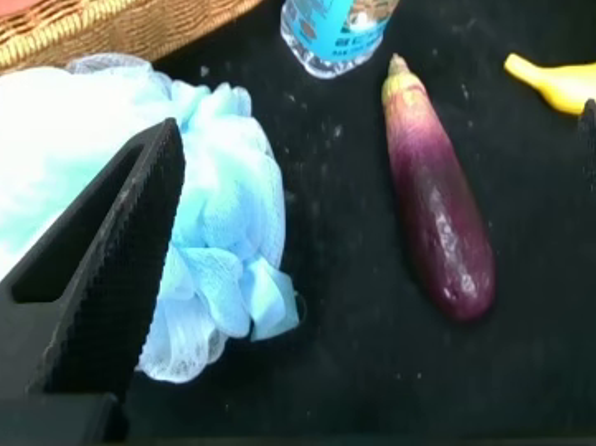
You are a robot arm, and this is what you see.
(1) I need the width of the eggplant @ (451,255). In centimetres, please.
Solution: 4.0 cm
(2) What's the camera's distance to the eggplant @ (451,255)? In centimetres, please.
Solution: 28.2 cm
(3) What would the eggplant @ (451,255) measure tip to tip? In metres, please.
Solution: 0.172 m
